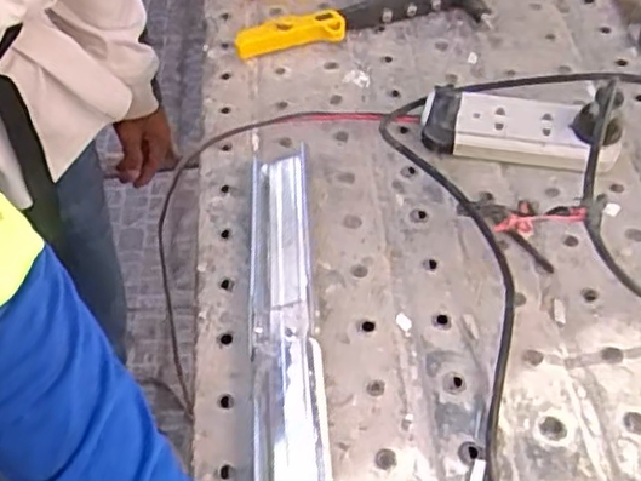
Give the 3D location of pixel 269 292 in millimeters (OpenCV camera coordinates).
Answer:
(-38, 39, 598)

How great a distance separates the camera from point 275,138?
0.71m

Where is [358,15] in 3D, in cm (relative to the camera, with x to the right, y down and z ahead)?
(3.7, -22.4, 79.0)

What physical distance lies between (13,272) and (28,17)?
0.49 m

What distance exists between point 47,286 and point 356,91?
442 mm

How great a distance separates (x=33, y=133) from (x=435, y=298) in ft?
1.47

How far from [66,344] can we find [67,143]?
1.613 feet

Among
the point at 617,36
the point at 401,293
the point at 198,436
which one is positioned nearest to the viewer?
the point at 198,436

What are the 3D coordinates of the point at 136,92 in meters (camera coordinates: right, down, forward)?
(-0.210, -0.168, 0.894)

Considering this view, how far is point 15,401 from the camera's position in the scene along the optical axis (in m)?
0.36

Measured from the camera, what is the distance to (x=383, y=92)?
73.8 cm

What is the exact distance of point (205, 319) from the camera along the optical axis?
0.59 meters

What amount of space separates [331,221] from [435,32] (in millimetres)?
272

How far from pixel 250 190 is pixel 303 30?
0.20 meters

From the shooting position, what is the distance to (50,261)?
0.39 metres

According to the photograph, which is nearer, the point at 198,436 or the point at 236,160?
the point at 198,436

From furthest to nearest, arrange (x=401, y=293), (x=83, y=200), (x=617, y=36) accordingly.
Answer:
(x=83, y=200)
(x=617, y=36)
(x=401, y=293)

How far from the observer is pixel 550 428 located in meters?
0.53

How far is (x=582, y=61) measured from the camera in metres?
0.76

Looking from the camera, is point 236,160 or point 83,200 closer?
point 236,160

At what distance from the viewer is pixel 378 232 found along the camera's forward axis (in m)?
0.63

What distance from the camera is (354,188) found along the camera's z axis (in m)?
0.66
